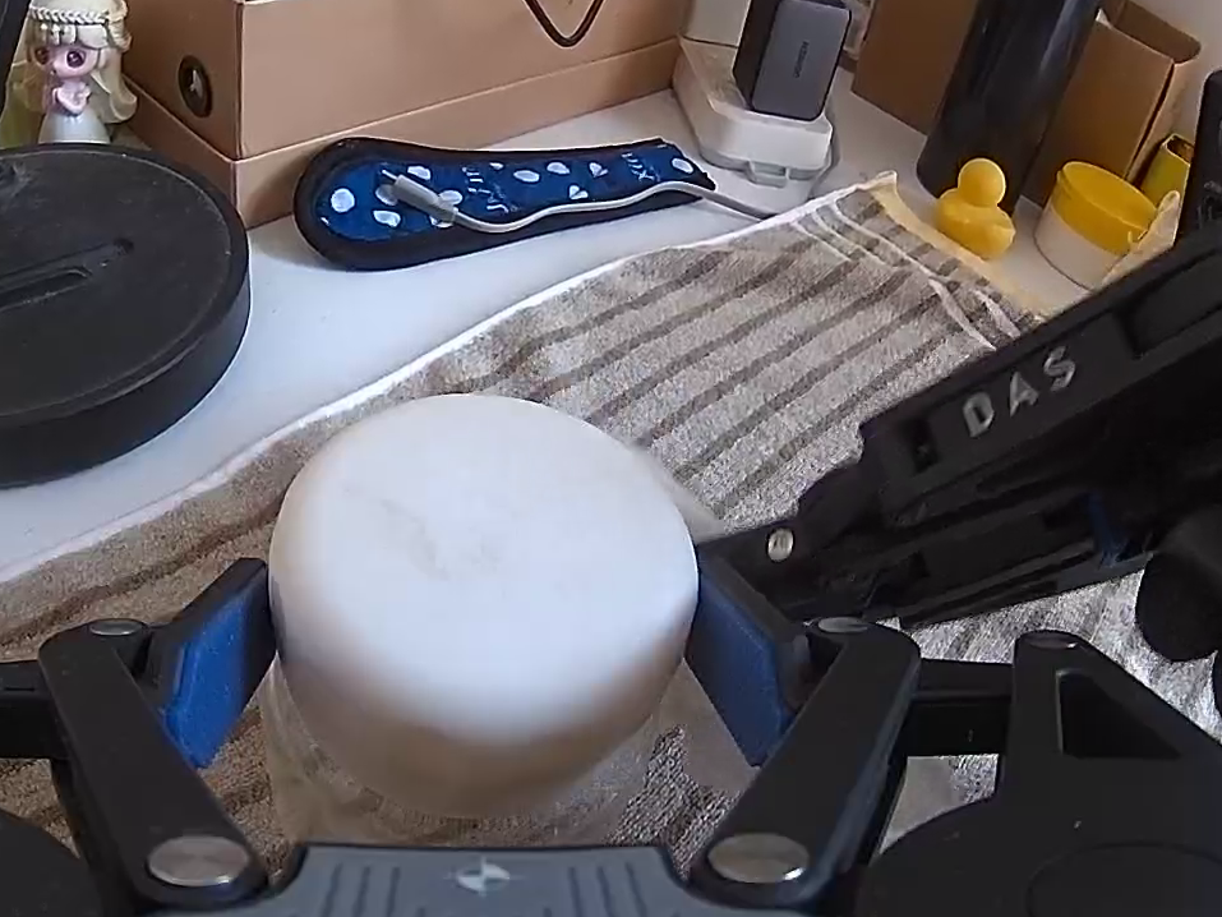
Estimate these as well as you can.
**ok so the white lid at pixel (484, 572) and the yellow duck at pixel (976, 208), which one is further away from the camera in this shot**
the yellow duck

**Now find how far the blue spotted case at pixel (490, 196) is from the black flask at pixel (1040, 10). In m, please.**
0.290 m

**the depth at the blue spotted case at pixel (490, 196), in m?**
0.392 m

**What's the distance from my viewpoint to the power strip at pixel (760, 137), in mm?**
447 mm

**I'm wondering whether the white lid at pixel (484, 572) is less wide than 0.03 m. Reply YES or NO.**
NO

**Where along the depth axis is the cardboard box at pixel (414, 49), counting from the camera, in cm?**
37.1 cm

